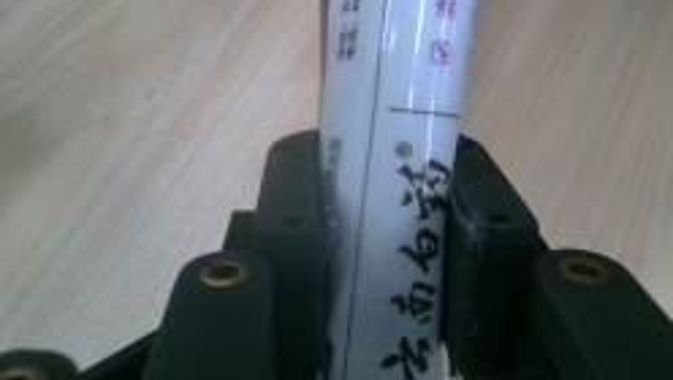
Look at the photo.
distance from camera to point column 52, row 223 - 16.3 centimeters
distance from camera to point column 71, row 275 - 15.9 centimeters
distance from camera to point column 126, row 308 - 15.9 centimeters
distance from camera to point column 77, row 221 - 16.4 centimeters
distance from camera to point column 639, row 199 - 19.0 centimeters
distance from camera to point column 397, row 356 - 8.1 centimeters
